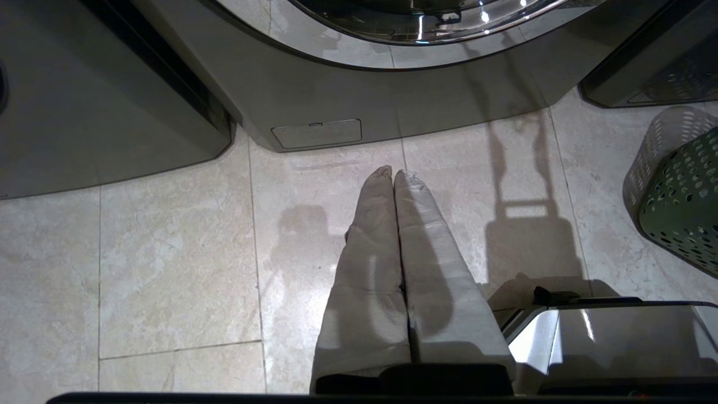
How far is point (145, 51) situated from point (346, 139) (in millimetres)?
373

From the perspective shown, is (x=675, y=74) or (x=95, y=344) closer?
(x=675, y=74)

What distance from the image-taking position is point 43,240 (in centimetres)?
79.1

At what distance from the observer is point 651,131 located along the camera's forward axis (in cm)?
78.4

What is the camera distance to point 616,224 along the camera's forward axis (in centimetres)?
75.2

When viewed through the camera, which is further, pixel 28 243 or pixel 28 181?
pixel 28 243

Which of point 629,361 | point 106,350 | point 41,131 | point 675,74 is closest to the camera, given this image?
point 629,361

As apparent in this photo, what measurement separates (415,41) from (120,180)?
69.2cm

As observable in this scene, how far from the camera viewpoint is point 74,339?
759mm

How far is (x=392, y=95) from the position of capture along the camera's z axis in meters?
0.585

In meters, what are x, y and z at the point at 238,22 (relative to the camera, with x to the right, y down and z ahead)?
(-0.125, -0.189, 0.377)

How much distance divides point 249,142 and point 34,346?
615mm

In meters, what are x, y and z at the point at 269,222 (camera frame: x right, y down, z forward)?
(-0.190, 0.034, 0.780)

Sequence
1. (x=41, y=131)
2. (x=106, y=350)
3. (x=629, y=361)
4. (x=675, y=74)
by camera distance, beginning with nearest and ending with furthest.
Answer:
(x=629, y=361), (x=41, y=131), (x=675, y=74), (x=106, y=350)

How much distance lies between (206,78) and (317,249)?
0.394m

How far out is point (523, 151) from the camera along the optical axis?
0.787 meters

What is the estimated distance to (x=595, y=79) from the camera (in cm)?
74.3

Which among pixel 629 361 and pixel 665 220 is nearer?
pixel 629 361

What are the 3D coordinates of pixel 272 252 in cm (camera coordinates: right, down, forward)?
(-18.0, 9.6, 76.9)

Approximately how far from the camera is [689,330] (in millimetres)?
476

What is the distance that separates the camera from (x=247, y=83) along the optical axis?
502 millimetres

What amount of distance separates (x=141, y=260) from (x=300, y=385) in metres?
0.422

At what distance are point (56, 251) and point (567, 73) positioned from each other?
42.46 inches
